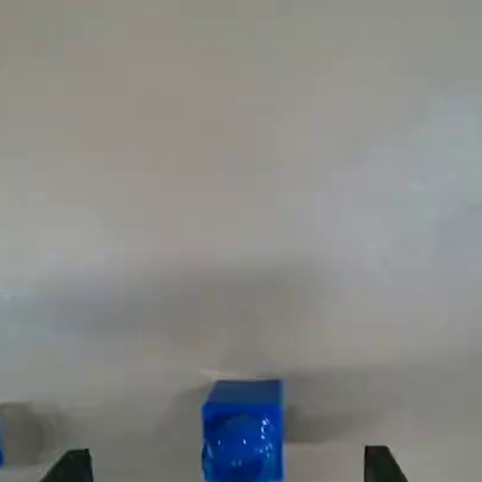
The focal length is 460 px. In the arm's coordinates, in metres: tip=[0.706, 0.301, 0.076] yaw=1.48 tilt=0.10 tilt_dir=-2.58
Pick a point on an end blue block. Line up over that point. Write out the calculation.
End blue block: at (242, 433)
Where the gripper would land: (239, 428)
Offset right in the picture ≈ 0.002 m
Offset up in the picture ≈ -0.002 m
Picture right, in the arm's axes = (cos(yaw), sin(yaw)) = (cos(1.48), sin(1.48)) = (0.091, 0.996)
Picture up, in the arm's axes = (-sin(yaw), cos(yaw)) = (-0.996, 0.091)
Move = offset right · picture right + offset up · picture up = 0.002 · (0.091, 0.996) + (-0.002) · (-0.996, 0.091) = (0.002, 0.002) m
Target = tip + move = (0.706, 0.301) + (0.002, 0.002) = (0.708, 0.303) m
Distance to move = √(0.002² + 0.002²) = 0.003 m
Lined up before the move (within 0.02 m)? 0.003 < 0.02, so yes
